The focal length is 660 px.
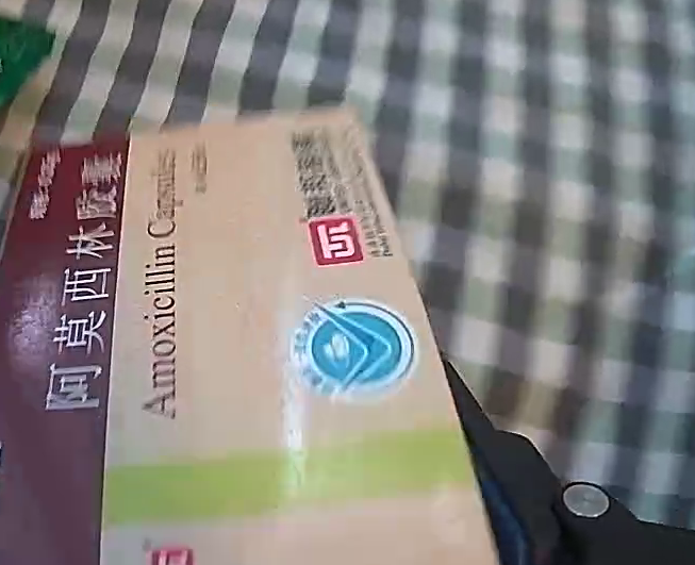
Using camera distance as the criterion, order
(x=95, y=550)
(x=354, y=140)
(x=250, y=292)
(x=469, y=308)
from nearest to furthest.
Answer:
1. (x=95, y=550)
2. (x=250, y=292)
3. (x=354, y=140)
4. (x=469, y=308)

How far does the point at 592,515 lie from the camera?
0.080 metres

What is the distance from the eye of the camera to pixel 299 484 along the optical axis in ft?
0.270

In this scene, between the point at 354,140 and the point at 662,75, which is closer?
the point at 354,140

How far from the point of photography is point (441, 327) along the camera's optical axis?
0.490 ft

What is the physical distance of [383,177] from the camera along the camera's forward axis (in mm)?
158

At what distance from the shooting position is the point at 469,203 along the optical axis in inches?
6.17

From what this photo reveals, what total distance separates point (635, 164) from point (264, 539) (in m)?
0.134

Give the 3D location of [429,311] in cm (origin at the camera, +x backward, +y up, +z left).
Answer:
(-15.0, -0.7, -1.9)

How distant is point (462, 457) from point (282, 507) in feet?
0.081

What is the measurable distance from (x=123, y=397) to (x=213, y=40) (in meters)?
0.115

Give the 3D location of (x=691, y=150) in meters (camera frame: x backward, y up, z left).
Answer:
(-0.160, 0.032, -0.096)

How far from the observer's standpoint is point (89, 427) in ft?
0.280

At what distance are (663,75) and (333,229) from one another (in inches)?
4.66

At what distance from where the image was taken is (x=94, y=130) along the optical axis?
16.0cm

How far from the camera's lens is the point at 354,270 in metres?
0.107

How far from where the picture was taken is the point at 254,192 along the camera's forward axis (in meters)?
0.119

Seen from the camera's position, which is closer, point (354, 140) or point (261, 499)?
point (261, 499)

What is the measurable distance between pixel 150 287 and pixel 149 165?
3.2cm

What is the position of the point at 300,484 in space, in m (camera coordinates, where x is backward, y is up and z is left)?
(-0.082, -0.026, 0.005)

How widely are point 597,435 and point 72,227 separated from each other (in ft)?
0.403

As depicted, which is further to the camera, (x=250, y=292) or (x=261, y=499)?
(x=250, y=292)

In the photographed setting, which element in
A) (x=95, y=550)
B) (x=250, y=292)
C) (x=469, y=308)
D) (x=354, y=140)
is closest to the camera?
(x=95, y=550)
